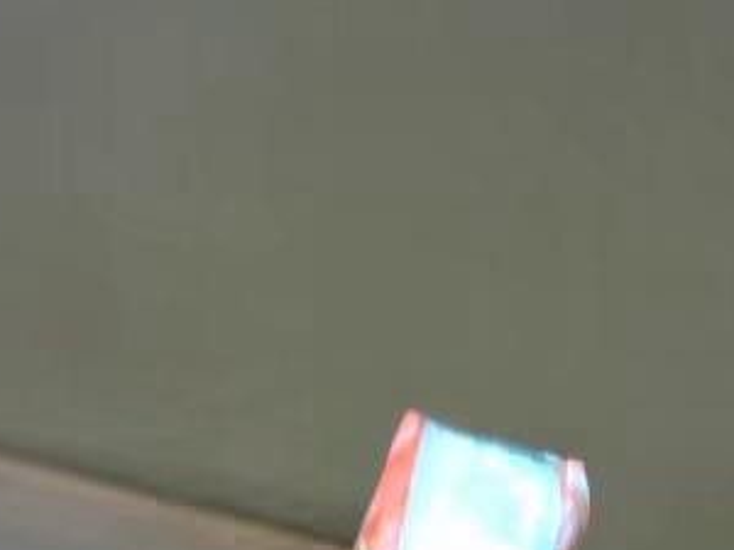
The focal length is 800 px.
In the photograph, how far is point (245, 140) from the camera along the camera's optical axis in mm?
389

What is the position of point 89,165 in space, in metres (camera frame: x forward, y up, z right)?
(0.428, 0.056, -0.140)

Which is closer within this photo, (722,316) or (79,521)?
(722,316)

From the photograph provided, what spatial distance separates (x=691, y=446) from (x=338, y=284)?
0.702ft

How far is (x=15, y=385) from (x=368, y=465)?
0.246 m

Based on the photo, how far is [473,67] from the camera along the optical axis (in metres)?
0.332

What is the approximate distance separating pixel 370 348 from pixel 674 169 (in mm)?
194

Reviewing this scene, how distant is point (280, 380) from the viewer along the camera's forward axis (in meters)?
0.485

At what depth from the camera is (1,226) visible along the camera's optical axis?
0.474 m

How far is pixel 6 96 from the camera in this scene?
1.368 feet

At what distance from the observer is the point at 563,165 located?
346 millimetres

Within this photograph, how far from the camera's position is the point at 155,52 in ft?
1.234

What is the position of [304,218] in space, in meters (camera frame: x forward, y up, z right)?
(0.407, 0.028, -0.030)

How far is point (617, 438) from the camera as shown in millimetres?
433

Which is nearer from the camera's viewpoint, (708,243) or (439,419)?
(708,243)

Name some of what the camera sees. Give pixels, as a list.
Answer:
- small red-and-white packet (475, 529)

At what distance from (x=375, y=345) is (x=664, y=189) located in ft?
0.599
